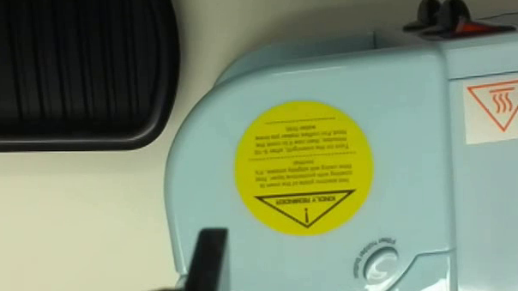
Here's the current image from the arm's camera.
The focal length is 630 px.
Q1. I need the width of the yellow round sticker. Reply in plain English.
A1. About 2.6 inches.

Q2. Looking at this photo, what's the depth of the small round button? Reply in plain English.
A2. It's roughly 12.0 inches from the lens.

Q3. What's the z-distance of the yellow round sticker from the camera? Reply in plain English.
A3. Maybe 11.6 inches.

